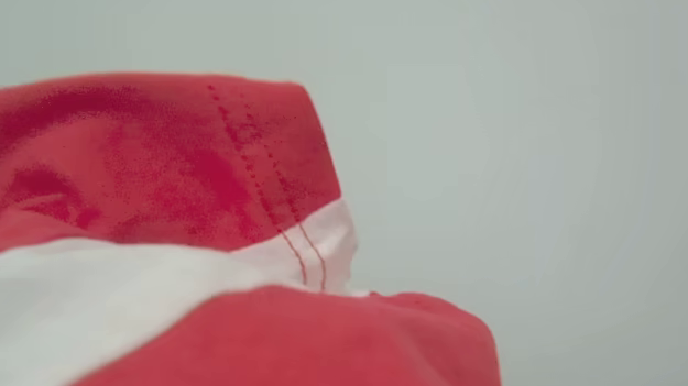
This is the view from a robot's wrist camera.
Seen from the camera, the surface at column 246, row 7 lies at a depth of 55.0 centimetres.
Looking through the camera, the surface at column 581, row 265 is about 49.1 centimetres away.
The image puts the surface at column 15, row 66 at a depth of 64.6 centimetres.
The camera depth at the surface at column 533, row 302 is 50.9 centimetres.
